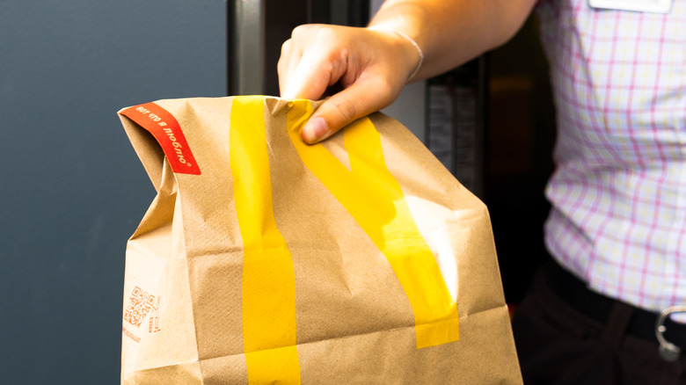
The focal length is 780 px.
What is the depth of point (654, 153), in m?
0.76
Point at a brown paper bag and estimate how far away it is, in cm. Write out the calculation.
Position in the image: (306, 255)
Opposite edges: (144, 216), (507, 311)
Apparent size = sqrt((507 - 144)^2 + (311 - 216)^2) = 375 px
True size ≈ 25.0 cm
Depth = focal length * true size / apparent size = 780 * 25.0 / 375 = 52.0 cm
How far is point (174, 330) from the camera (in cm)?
47.1
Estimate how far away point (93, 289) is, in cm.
61.2
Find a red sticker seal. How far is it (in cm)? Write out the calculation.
Position in the image: (165, 135)
Opposite edges: (140, 105), (198, 174)
Apparent size = sqrt((198 - 140)^2 + (174 - 105)^2) = 90 px
True size ≈ 5.8 cm
Depth = focal length * true size / apparent size = 780 * 5.8 / 90 = 50.3 cm
